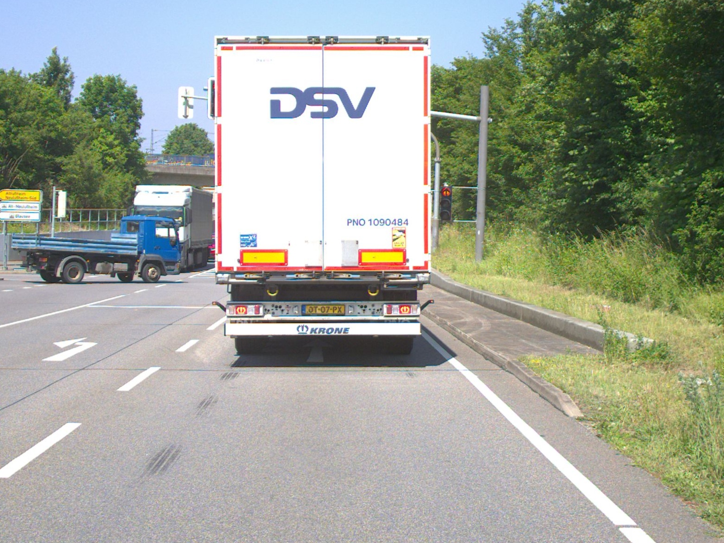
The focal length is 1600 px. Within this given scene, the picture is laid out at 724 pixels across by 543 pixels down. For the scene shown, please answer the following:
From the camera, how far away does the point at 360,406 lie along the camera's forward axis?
583 inches

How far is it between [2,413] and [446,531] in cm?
643

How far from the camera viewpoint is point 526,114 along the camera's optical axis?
56.8 m

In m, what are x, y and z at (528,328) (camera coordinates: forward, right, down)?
(26.22, 2.71, 0.92)

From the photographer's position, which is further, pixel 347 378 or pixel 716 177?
pixel 716 177

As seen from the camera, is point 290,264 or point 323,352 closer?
point 290,264

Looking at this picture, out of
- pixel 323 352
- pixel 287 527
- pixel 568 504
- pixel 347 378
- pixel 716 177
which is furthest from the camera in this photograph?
pixel 716 177

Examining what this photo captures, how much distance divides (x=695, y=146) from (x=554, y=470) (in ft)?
61.8

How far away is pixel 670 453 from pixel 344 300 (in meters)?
9.85

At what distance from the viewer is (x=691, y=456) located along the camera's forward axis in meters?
11.1

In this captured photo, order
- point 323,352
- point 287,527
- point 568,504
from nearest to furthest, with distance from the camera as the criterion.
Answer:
1. point 287,527
2. point 568,504
3. point 323,352

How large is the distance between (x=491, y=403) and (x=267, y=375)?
4111mm

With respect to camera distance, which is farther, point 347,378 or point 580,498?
point 347,378

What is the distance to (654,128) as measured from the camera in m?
35.4

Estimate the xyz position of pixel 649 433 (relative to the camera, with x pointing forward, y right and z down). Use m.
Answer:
(12.43, 2.23, 1.24)

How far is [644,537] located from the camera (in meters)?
8.29

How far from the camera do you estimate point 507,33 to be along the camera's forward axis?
218 ft

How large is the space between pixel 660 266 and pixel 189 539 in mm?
21176

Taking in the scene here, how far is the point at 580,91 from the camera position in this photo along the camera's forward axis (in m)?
46.4

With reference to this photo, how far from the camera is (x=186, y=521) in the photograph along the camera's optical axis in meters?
8.68

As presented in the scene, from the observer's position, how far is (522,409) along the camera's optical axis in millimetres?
14593

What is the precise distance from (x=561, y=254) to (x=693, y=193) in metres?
13.0

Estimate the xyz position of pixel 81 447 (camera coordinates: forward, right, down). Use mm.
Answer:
(11562, -2026, 1264)
